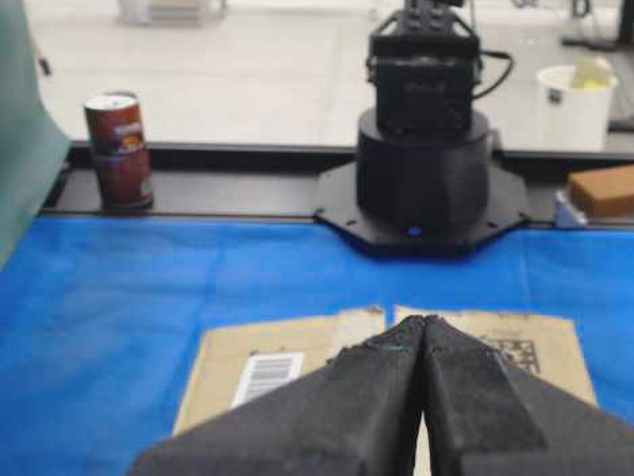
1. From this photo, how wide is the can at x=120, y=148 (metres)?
0.051
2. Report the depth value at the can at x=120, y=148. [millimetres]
816
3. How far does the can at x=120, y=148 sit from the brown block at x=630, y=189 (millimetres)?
483
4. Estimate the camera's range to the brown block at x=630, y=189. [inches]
31.6
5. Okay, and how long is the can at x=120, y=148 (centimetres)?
11.2
